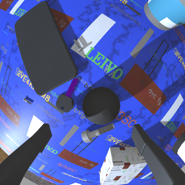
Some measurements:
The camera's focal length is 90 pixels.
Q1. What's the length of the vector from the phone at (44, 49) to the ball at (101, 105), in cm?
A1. 10.1

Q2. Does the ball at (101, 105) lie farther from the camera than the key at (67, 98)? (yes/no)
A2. no

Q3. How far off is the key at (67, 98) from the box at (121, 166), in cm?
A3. 13.1

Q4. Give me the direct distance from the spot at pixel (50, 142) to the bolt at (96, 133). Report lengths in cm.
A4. 10.0

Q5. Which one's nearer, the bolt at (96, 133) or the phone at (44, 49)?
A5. phone

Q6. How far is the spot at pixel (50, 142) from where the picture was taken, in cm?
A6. 15.0

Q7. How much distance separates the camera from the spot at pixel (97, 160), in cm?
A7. 15.9

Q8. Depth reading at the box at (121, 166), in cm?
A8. 10.6

